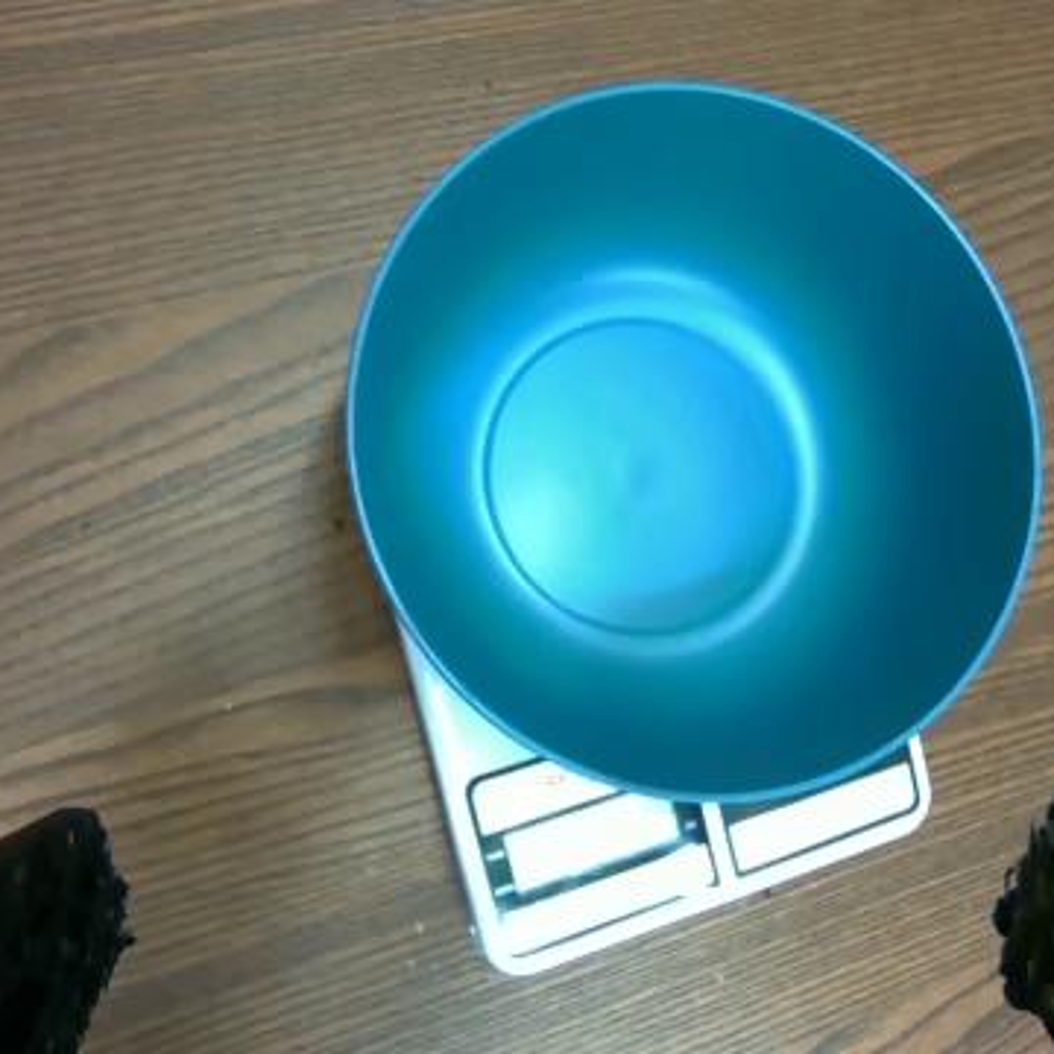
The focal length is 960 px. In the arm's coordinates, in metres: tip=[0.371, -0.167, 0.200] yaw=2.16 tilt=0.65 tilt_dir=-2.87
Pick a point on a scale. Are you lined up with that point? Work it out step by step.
Scale: pixel (598, 862)
Going straight down, the gripper lands at: (433, 744)
Offset right in the picture ≈ 0.050 m
Offset up in the picture ≈ -0.035 m
Picture right, in the arm's axes = (cos(yaw), sin(yaw)) = (cos(2.16), sin(2.16)) = (-0.556, 0.831)
Picture up, in the arm's axes = (-sin(yaw), cos(yaw)) = (-0.831, -0.556)
Move = offset right × picture right + offset up × picture up = 0.050 × (-0.556, 0.831) + (-0.035) × (-0.831, -0.556) = (0.001, 0.061) m
Target = tip + move = (0.371, -0.167) + (0.001, 0.061) = (0.372, -0.106) m
Length of the move = √(0.001² + 0.061²) = 0.061 m
Lined up (within 0.02 m)? 0.061 ≥ 0.02, so no
